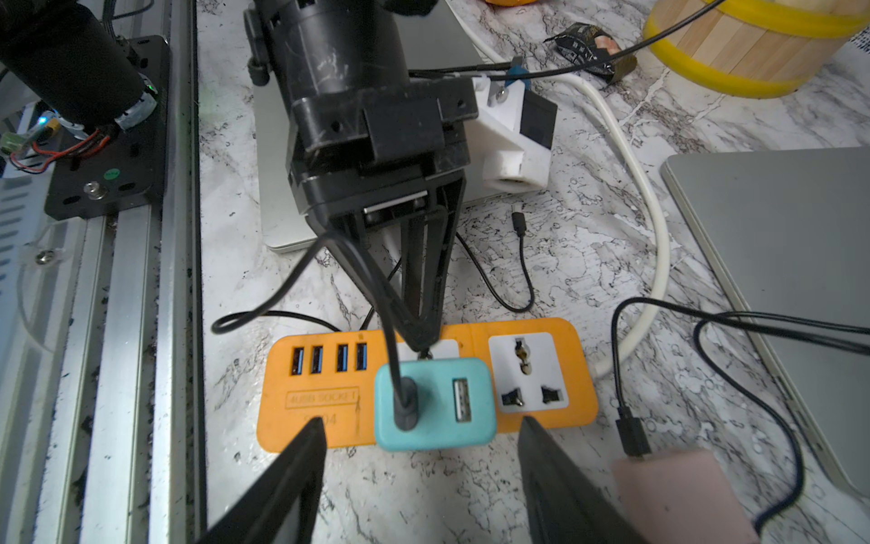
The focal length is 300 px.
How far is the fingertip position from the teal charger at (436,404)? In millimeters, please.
about 10 millimeters
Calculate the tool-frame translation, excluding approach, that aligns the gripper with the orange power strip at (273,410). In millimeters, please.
70 millimeters to the left, 29 millimeters down
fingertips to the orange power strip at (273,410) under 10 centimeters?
yes
